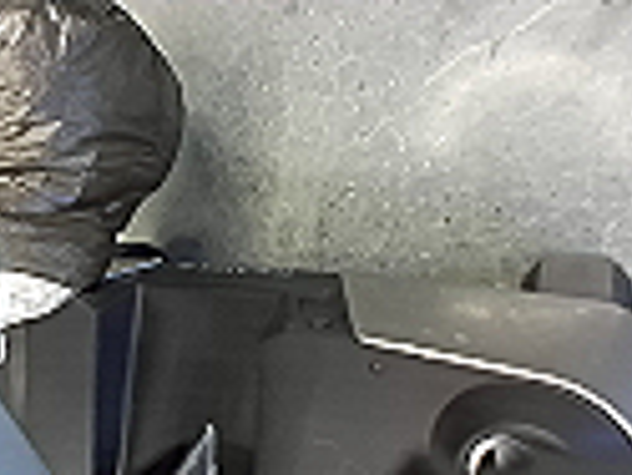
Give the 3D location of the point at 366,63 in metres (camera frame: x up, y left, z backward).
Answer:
(0.201, -0.057, -0.529)

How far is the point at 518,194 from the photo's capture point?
1.544ft

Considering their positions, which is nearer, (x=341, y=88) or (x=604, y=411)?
(x=604, y=411)

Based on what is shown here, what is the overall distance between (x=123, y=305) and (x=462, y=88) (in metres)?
0.411

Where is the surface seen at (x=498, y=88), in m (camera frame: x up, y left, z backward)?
(0.150, -0.182, -0.469)

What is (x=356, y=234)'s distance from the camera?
1.843 ft

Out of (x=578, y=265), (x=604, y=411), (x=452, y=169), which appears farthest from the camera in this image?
(x=452, y=169)

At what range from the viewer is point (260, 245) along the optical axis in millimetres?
634

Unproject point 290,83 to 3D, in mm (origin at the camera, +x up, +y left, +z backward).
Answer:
(196, 33, -578)

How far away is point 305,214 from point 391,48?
0.725ft

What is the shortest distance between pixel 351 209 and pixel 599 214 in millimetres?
252

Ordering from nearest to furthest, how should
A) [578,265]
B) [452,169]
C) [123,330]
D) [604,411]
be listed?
[604,411] < [578,265] < [123,330] < [452,169]

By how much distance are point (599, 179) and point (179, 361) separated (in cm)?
42.4

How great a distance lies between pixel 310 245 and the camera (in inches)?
23.42

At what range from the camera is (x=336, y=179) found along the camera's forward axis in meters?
0.565

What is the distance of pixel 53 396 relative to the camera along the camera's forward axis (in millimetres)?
451

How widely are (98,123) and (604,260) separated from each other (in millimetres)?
438

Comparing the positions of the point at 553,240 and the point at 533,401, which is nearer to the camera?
the point at 533,401

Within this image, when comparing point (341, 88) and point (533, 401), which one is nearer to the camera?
point (533, 401)

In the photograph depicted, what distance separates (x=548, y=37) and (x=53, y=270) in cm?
50.9

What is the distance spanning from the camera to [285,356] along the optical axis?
0.308 metres

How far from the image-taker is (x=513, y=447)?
0.216 metres

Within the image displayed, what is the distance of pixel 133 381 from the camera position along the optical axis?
17.58 inches
